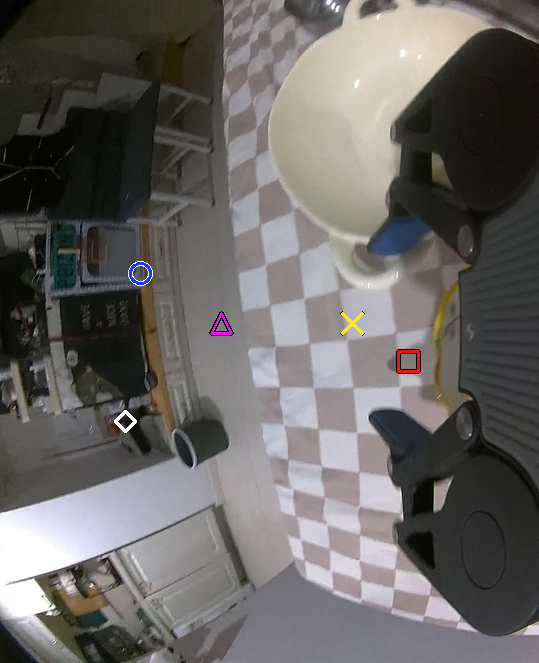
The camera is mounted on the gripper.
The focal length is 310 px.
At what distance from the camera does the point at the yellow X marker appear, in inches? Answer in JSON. {"estimate_in": 9.3}
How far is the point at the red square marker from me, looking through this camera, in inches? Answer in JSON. {"estimate_in": 8.3}
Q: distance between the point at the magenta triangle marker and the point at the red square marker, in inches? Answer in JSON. {"estimate_in": 56.8}
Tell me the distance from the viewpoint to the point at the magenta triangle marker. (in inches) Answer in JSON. {"estimate_in": 61.6}
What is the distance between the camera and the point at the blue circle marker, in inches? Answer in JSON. {"estimate_in": 62.2}
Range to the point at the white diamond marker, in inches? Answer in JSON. {"estimate_in": 66.0}
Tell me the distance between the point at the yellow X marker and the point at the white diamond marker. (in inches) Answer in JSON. {"estimate_in": 76.3}
